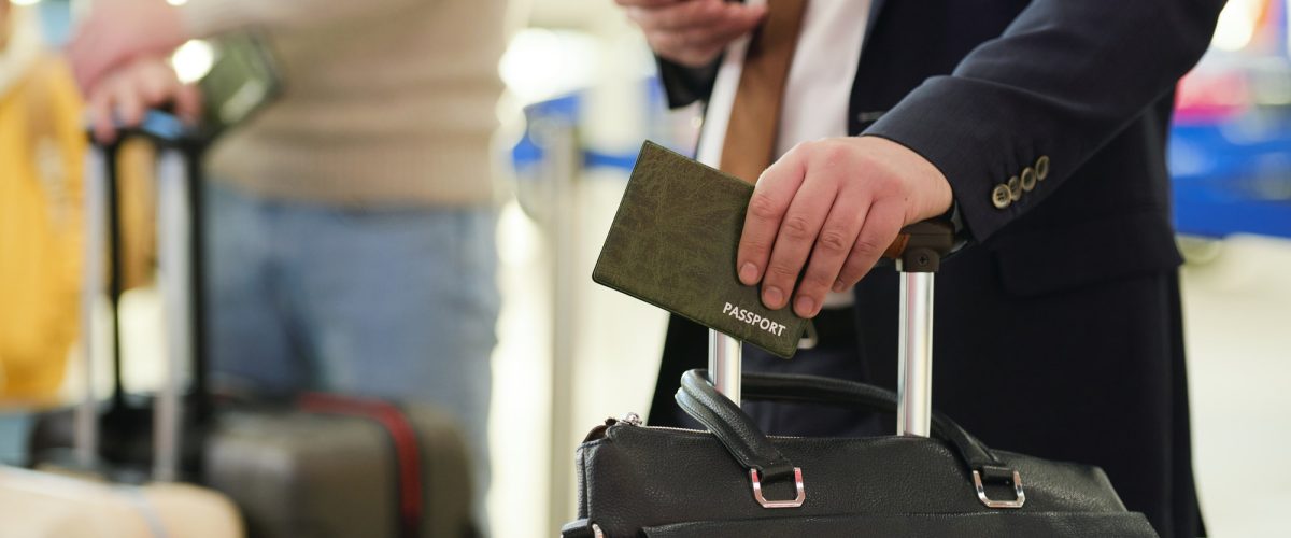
Which is nearest the camera out of the passport cover at (690, 250) and the blue jeans at (354, 303)? Reply in plain English.
Should be the passport cover.

Verify: the telescoping luggage handle at (170, 287) has smaller depth from the camera than the black handle grip at (803, 393). Yes or no?
No

Could you tell me how far apart the blue jeans at (354, 303) and the telescoping luggage handle at (170, 287) really are (metres)? Reply in plain English.
0.21 m

Estimate how far from the lens the silver handle pole at (173, 307) is. [metres] Reply in plain English.
It's roughly 2.02 m from the lens.

distance from camera to the surface at (275, 124) (metres)? Reply in plain English.
Maybe 2.21 m.

Report the depth value at the surface at (377, 84). [metres] Reply in plain English.
Close to 2.14 m.

I'd like the distance from the camera to the surface at (356, 425). [metres] Reply in plain English.
Maybe 1.97 m.

